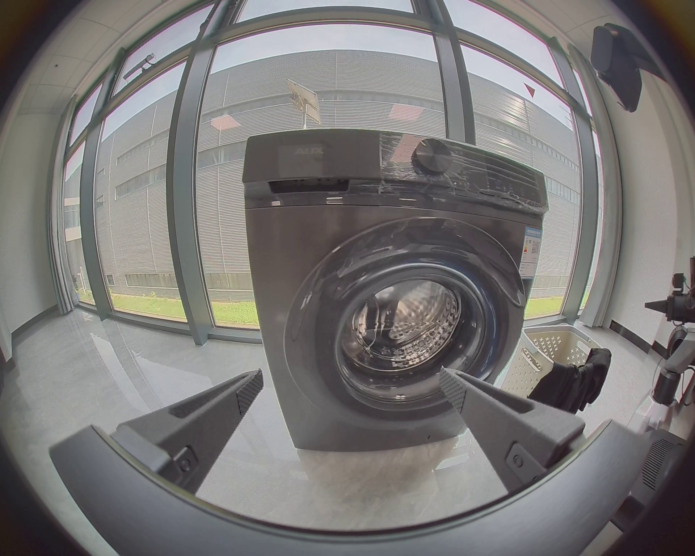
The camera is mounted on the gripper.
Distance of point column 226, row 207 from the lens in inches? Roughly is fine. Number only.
35
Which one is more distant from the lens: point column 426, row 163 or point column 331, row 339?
point column 331, row 339
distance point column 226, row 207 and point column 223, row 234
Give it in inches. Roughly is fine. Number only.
6
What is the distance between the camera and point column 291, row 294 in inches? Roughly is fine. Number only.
12
